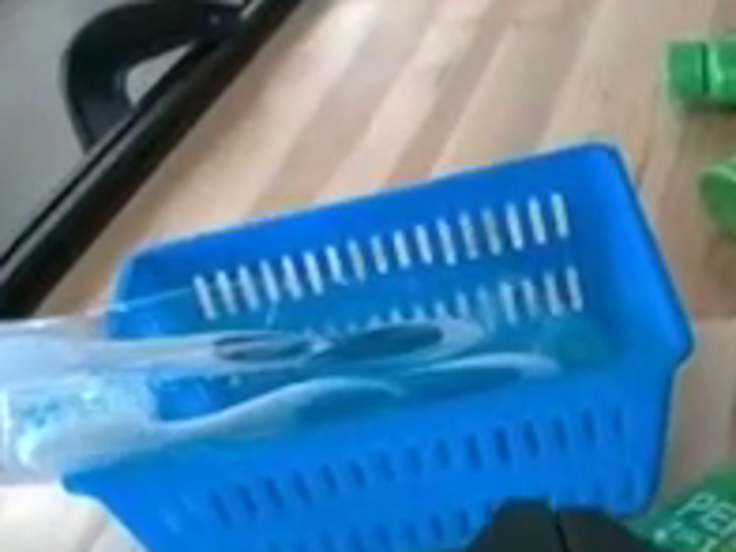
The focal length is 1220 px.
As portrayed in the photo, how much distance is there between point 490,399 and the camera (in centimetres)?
27.7

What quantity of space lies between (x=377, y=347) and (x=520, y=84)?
246 millimetres

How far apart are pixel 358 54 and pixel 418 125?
0.11 metres

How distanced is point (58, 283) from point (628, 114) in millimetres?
245

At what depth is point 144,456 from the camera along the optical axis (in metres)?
0.29

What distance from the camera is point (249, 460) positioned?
289 mm

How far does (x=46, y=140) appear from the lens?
9.753 ft

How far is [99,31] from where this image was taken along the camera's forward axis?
2.096 feet

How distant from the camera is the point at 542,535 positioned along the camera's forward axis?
0.10 m

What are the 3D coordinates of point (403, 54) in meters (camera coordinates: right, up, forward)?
(0.019, 0.111, 0.627)

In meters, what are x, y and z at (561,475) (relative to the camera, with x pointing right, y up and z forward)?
(0.047, -0.048, 0.289)

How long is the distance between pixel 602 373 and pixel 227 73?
0.42 meters

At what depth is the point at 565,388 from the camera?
0.27 meters

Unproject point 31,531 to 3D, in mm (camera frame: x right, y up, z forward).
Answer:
(-103, -79, 376)

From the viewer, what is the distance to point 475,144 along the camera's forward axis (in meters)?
0.52

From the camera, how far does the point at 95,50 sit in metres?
0.64
